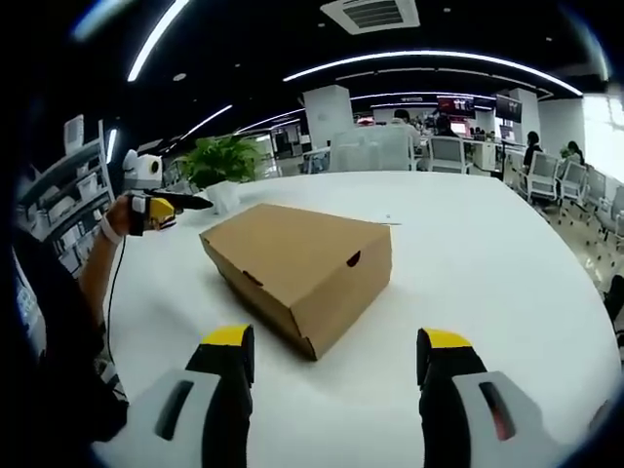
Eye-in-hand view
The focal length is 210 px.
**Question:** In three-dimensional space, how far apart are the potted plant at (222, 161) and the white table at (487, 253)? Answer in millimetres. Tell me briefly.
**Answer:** It comes to 863 mm.

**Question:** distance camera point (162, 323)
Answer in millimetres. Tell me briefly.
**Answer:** I'd say 254 mm.

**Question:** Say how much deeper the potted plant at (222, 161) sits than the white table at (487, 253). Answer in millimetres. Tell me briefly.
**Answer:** 392 mm more distance.

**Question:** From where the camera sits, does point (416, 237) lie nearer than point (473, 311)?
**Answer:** no

